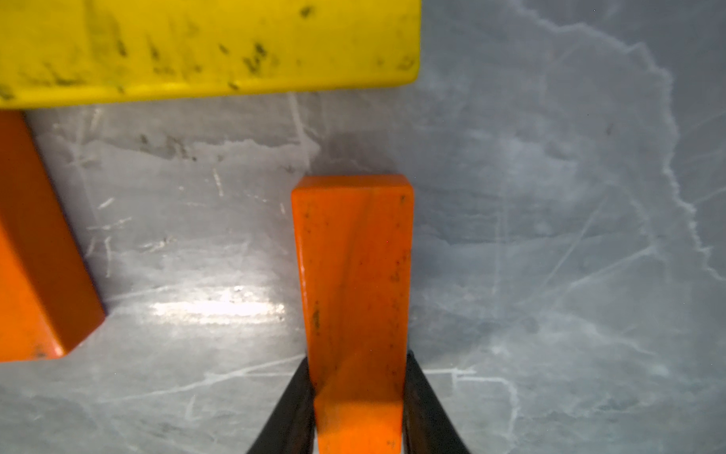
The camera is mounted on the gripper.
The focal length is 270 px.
Work out how far the spot at (622, 91) is from the camera's viewpoint.
7.2 cm
Which one is farther, camera-wise: the spot at (453, 94) or the spot at (175, 365)?
the spot at (175, 365)
Find the distance between the spot at (441, 394) and the camera.
10.9 cm
What distance is the spot at (89, 205) from the camera at?
7.1 cm
Check whether the distance from the camera to the spot at (260, 279) exceeds 10 cm. True or false?
false
